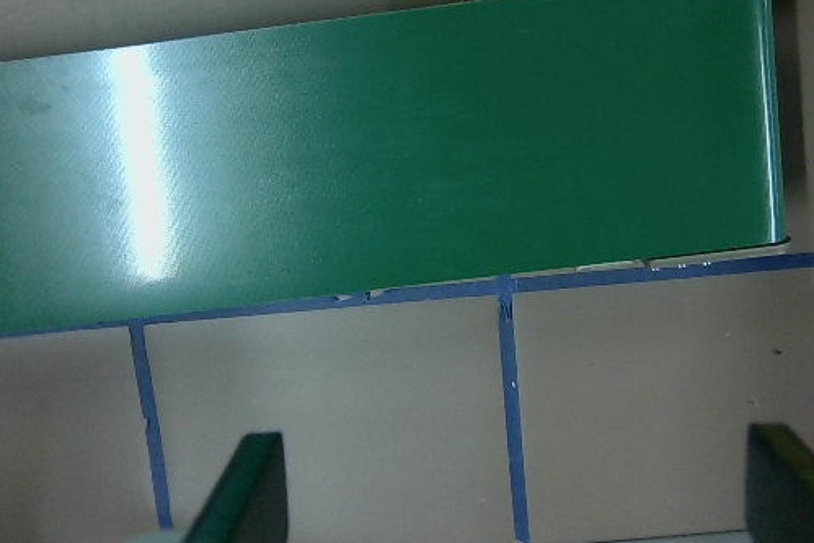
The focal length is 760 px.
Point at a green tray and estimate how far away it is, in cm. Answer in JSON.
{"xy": [573, 128], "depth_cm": 40.9}
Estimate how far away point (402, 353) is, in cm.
50.7
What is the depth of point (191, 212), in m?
0.420
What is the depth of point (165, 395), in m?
0.514
